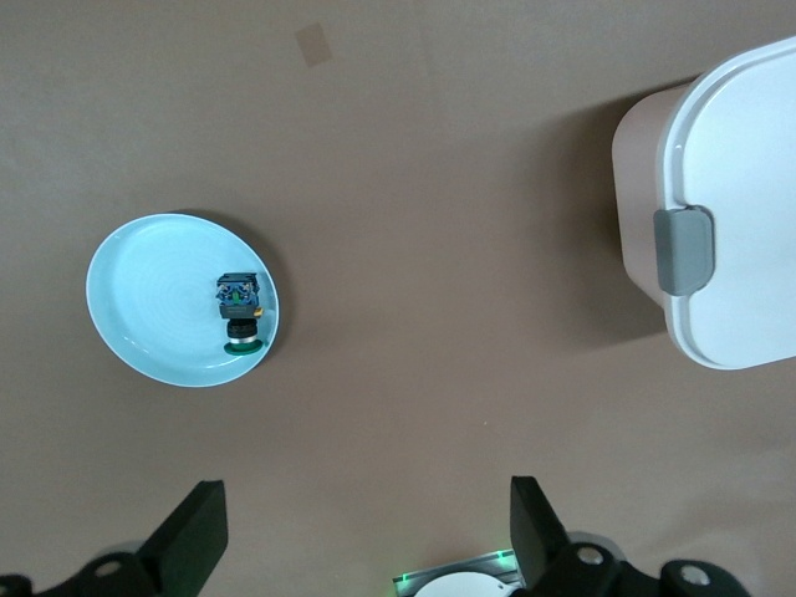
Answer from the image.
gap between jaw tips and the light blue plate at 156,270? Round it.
Distance is 40 cm.
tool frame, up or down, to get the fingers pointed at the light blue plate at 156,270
It's up.
